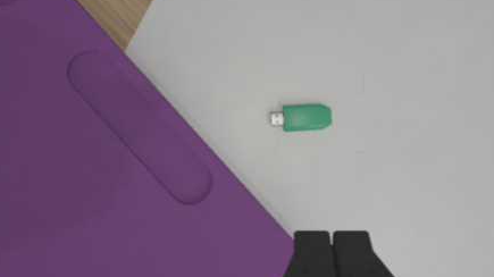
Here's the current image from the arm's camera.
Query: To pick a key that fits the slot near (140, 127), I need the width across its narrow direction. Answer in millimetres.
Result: 22
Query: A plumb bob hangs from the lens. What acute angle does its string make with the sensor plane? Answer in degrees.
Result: 88
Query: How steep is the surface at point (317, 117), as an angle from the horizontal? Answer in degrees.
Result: 1
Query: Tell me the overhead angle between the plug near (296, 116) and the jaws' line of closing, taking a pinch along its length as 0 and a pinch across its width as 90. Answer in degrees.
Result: 4
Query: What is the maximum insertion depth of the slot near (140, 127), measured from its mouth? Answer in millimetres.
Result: 4
